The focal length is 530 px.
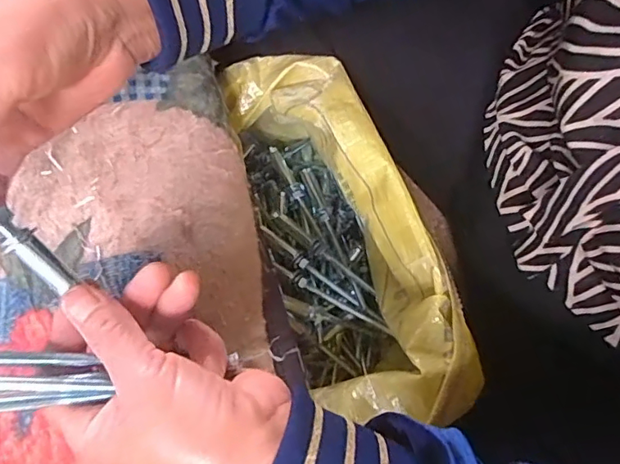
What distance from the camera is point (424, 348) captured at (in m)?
0.324

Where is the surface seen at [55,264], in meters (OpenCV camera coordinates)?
(-0.115, 0.015, 0.241)

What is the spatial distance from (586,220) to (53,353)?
10.43 inches

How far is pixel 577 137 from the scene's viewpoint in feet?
0.917

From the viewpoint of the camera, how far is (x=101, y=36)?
24.1 cm

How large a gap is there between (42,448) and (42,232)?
0.406ft

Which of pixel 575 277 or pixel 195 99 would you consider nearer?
pixel 575 277

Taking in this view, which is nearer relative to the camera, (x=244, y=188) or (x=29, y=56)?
(x=29, y=56)

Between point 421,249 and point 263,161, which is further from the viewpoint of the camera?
point 263,161

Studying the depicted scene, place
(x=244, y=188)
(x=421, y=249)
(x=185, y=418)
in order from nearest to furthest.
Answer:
1. (x=185, y=418)
2. (x=421, y=249)
3. (x=244, y=188)

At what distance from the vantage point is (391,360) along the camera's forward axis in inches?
17.51

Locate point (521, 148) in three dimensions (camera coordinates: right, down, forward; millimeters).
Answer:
(135, -53, 341)

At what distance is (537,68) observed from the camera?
36.0 cm

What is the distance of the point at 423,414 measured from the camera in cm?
31.6

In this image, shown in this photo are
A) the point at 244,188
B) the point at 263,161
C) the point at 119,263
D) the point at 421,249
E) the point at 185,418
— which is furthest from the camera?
the point at 263,161

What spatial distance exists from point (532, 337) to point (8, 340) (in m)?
0.339

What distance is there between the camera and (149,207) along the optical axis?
0.320m

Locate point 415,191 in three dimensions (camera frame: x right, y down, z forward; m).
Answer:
(0.105, -0.040, 0.533)

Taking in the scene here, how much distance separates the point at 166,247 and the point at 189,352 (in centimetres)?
8.4

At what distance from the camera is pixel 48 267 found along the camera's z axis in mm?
239

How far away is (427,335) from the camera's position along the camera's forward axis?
32.5 cm

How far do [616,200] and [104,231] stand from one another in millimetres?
274

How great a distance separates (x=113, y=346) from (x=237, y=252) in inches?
5.62
